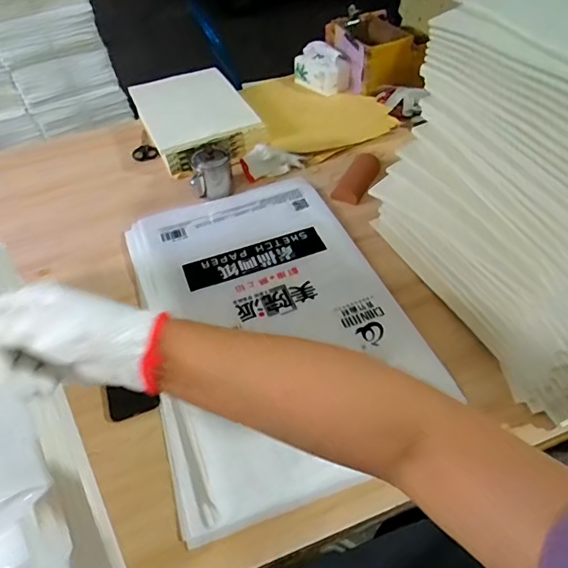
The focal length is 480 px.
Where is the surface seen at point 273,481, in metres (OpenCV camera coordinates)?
(-0.014, 0.263, 0.635)

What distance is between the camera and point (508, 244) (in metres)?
0.683

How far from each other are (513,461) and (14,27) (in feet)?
6.898

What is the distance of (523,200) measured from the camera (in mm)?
661

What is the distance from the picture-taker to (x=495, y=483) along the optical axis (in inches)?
11.11

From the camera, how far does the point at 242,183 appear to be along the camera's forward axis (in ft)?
3.689

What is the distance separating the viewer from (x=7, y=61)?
1.786m

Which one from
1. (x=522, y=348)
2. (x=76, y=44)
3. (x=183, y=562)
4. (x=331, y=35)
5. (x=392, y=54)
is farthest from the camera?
(x=76, y=44)

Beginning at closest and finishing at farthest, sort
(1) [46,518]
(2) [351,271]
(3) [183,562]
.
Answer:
(1) [46,518]
(3) [183,562]
(2) [351,271]

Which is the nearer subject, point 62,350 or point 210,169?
point 62,350

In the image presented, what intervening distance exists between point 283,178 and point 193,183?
0.217 meters

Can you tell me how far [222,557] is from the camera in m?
0.606

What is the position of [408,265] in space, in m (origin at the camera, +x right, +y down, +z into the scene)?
(0.245, -0.036, 0.932)

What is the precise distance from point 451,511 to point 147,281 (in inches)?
29.51

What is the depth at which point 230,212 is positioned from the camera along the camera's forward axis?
1052 millimetres

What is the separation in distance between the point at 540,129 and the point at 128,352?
563 mm

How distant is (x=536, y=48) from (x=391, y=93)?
731 mm

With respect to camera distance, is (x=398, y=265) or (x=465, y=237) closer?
(x=465, y=237)

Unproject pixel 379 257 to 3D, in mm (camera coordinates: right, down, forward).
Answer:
(197, -56, 984)

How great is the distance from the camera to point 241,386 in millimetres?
318

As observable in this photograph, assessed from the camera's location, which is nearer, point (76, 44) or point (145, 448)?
point (145, 448)

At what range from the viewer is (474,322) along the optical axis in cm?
80.6

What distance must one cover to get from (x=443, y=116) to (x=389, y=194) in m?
0.171
